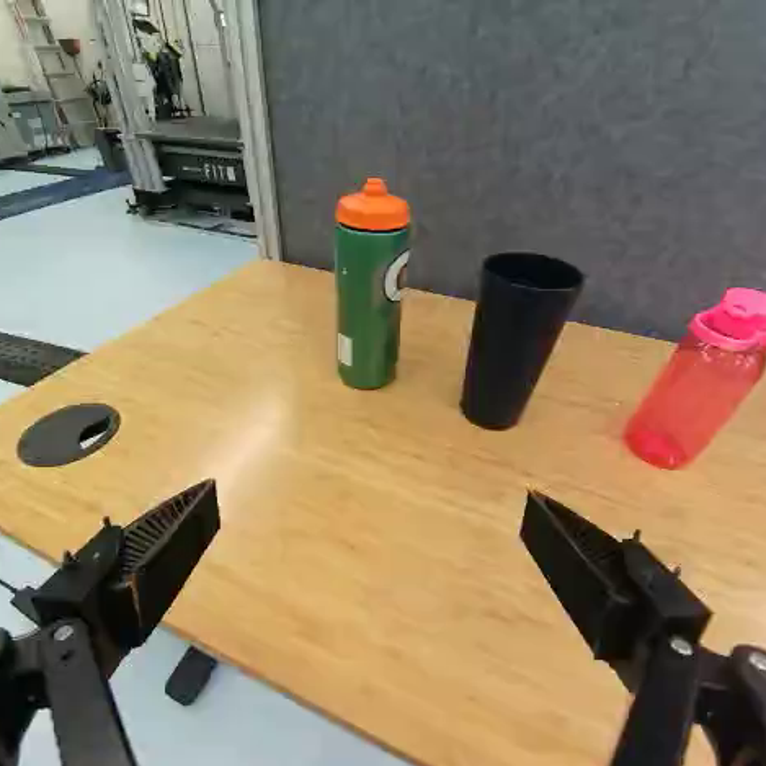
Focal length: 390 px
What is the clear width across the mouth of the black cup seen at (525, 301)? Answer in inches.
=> 3.3
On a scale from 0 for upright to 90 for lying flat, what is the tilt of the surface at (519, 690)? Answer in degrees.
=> 90
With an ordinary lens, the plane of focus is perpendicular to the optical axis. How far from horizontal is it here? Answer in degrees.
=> 52
